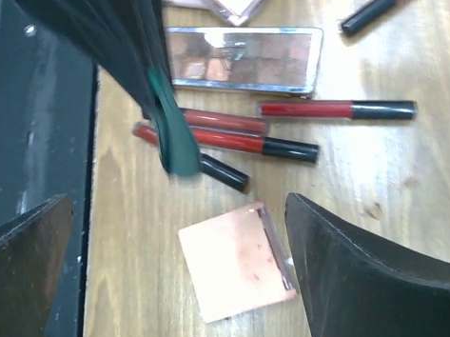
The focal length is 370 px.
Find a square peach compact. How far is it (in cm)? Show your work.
Pixel: (237, 259)
Endpoints: (223, 214), (251, 309)
Span in pixels = sqrt((251 - 223)^2 + (309 - 214)^2) = 99 px
Physical span ≈ 6.5 cm
Distance = focal length * physical span / span in pixels = 370 * 6.5 / 99 = 24.3 cm
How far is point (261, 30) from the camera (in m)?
0.287
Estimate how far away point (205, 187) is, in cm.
28.6
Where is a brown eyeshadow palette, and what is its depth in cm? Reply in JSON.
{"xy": [258, 59], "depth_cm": 28.5}
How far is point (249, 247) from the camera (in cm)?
25.5
